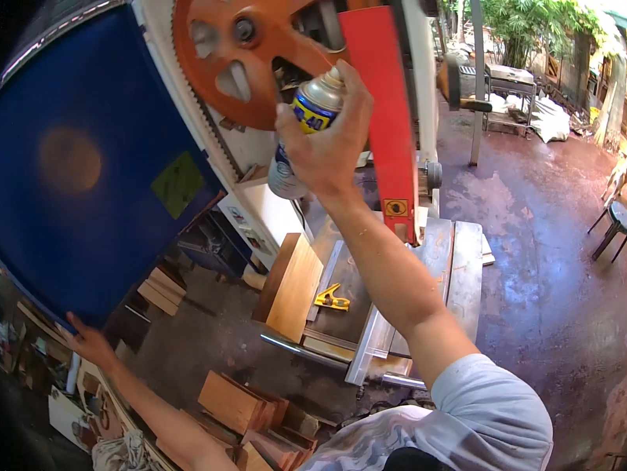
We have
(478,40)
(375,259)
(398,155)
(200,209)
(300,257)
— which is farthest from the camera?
(478,40)

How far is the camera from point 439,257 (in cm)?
67.4

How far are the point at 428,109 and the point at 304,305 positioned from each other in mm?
583

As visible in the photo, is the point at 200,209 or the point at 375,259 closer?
the point at 375,259

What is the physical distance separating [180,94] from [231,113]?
0.429ft

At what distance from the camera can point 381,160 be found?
339mm

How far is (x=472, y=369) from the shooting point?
191 mm

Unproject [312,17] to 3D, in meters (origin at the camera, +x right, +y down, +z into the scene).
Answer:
(-0.014, -0.381, 0.295)

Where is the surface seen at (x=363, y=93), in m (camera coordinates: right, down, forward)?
(0.045, -0.137, 0.201)

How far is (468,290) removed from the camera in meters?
0.574

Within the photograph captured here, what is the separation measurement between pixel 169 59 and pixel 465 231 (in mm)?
960

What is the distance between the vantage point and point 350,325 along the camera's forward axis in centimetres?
65.1

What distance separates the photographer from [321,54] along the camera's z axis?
26.5cm

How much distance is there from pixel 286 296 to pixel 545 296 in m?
1.819

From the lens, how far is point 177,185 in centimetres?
46.4

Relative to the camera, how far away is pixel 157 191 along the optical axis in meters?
0.419

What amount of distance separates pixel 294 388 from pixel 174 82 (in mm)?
1625

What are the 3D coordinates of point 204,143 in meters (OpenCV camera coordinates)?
(-0.253, -0.205, 0.482)

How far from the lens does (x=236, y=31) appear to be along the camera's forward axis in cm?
25.4

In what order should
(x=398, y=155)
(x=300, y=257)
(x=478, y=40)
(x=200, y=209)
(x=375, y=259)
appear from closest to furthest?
(x=375, y=259) < (x=398, y=155) < (x=200, y=209) < (x=300, y=257) < (x=478, y=40)

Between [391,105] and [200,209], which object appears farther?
[200,209]

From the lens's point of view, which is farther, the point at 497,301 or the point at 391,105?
the point at 497,301

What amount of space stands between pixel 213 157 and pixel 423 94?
1.522 ft
